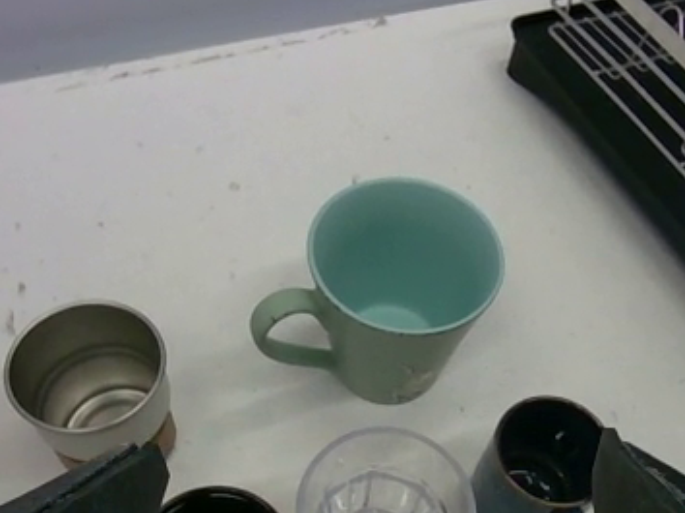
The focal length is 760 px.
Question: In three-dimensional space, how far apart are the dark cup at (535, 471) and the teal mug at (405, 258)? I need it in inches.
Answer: 6in

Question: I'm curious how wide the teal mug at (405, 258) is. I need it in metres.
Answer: 0.10m

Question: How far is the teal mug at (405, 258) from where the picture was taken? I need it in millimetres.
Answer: 465mm

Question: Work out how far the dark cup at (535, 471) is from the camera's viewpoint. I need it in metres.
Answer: 0.45m

